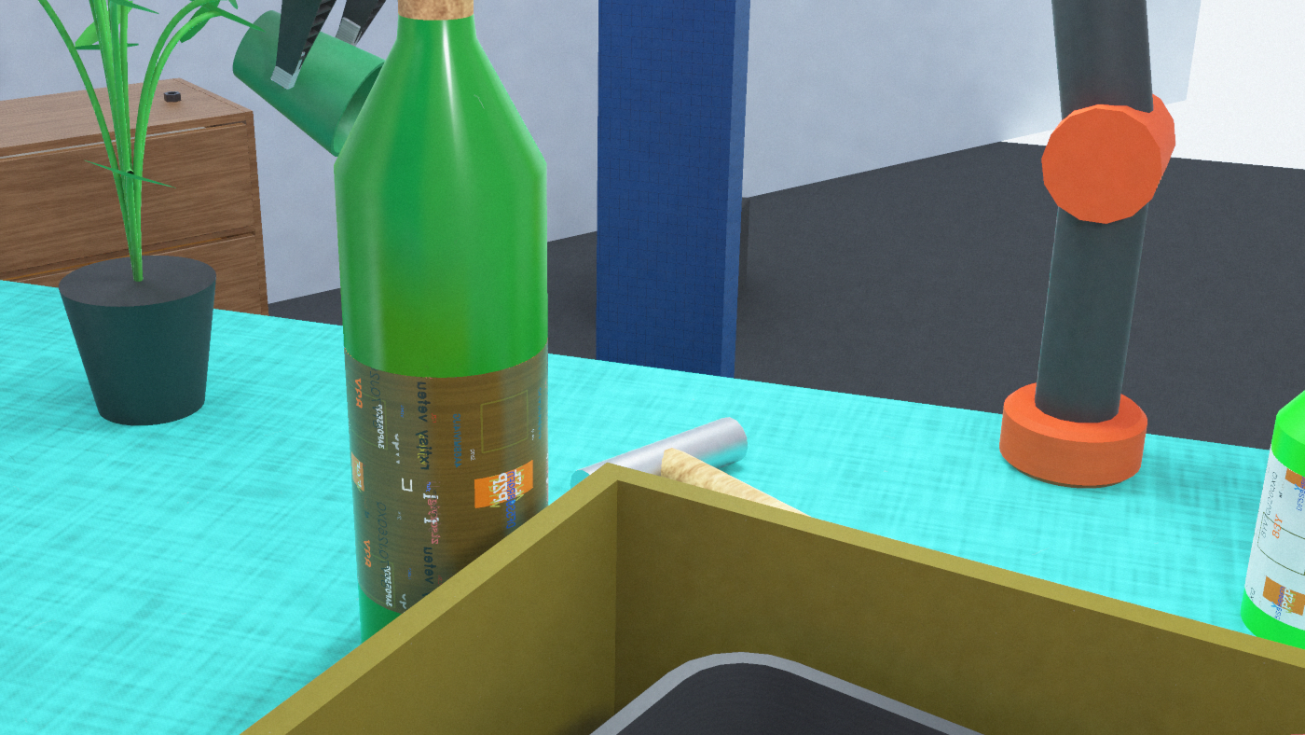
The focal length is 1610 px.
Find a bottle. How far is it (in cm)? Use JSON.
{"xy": [440, 312], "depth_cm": 64.8}
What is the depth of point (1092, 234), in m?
0.879
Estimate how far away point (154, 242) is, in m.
2.075
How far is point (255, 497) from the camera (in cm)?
89.1
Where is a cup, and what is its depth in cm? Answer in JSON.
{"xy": [314, 81], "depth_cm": 103.5}
